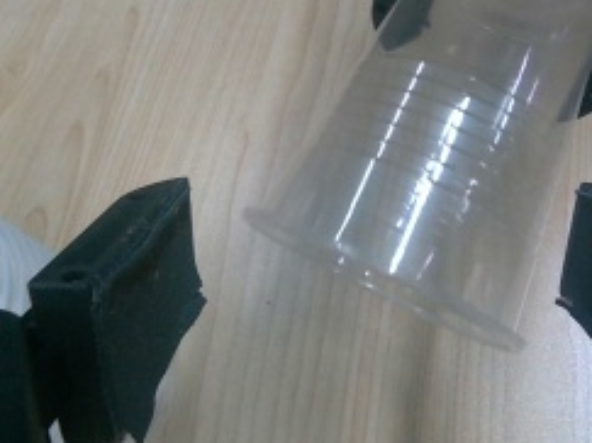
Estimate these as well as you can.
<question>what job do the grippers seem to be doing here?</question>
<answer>they seem to be handling plastic cups, maybe passing or stacking them.</answer>
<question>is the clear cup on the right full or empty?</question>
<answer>it looks empty.</answer>
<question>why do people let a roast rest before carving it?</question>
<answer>resting helps the meat hold on to its juices when it's cut.</answer>
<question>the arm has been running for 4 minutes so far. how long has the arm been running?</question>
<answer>4 minutes</answer>
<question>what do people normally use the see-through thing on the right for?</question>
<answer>it's normally used for holding drinks.</answer>
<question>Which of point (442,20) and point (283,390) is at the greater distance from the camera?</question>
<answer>Point (283,390).</answer>
